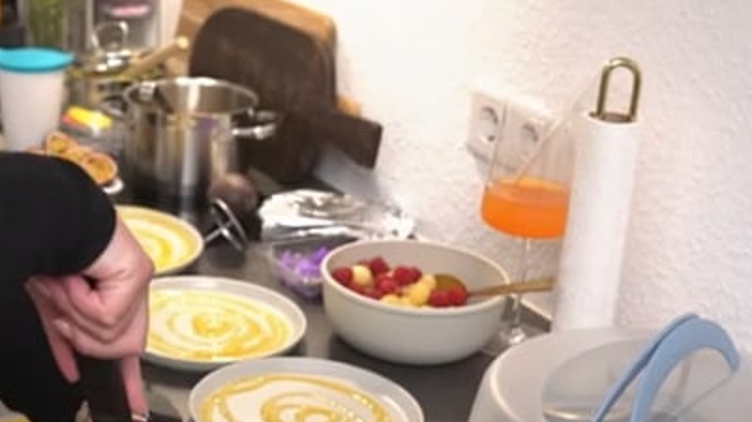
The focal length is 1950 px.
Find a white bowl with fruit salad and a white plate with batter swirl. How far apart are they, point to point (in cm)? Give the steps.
White bowl with fruit salad: pixel (411, 299), depth ≈ 213.6 cm
White plate with batter swirl: pixel (302, 407), depth ≈ 200.6 cm
Difference in the image plane ≈ 17.1 cm
Depth difference = 213.6 − 200.6 = 13.0 cm
Straight-line distance = √(difference in the image plane² + depth difference²) = √(17.1² + 13.0²) = 21.5 cm
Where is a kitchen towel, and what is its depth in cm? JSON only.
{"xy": [597, 220], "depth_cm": 200.2}
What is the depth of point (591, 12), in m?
2.097
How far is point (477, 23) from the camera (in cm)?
228.6
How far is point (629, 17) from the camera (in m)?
2.045
